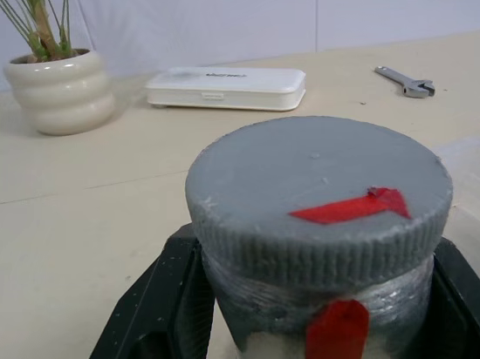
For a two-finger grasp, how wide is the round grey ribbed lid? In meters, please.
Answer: Around 0.05m, I'd say.
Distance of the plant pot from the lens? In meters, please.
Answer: About 0.35m from the camera.
